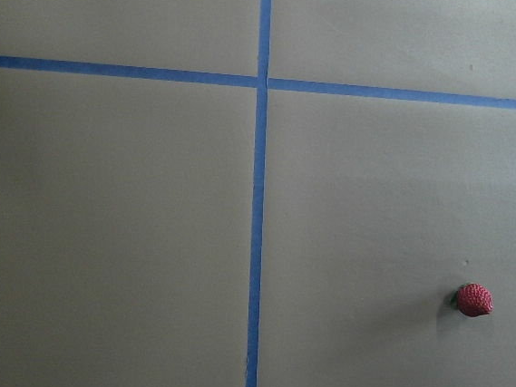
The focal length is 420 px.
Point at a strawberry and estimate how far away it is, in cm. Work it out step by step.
Position in the image: (472, 299)
Edges: (462, 312), (486, 288)
Apparent span = sqrt((486 - 462)^2 + (312 - 288)^2) = 34 px
Actual span ≈ 3.2 cm
Depth = focal length * actual span / apparent span = 420 * 3.2 / 34 = 39.5 cm
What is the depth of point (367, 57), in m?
0.398
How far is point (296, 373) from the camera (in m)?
0.385
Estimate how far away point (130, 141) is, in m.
0.365
